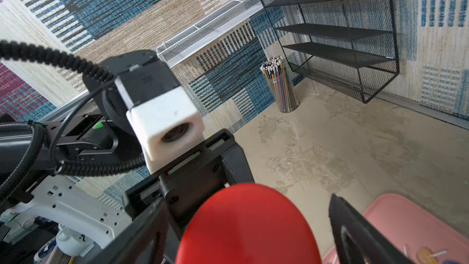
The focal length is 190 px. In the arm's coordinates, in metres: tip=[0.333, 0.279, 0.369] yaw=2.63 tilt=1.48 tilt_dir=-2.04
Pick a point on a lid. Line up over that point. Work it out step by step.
Lid: pixel (245, 230)
Going straight down, the gripper lands at: (250, 210)
Error right in the picture ≈ 0.000 m
Error up in the picture ≈ -0.012 m
Picture right, in the arm's axes = (cos(yaw), sin(yaw)) = (cos(2.63), sin(2.63)) = (-0.872, 0.490)
Picture up, in the arm's axes = (-sin(yaw), cos(yaw)) = (-0.490, -0.872)
Move = error right × picture right + error up × picture up = 0.000 × (-0.872, 0.490) + (-0.012) × (-0.490, -0.872) = (0.006, 0.010) m
Goal = tip + move = (0.333, 0.279) + (0.006, 0.010) = (0.339, 0.289) m
Distance to move = √(0.006² + 0.010²) = 0.012 m
Lined up already (within 0.02 m)? 0.012 < 0.02, so yes
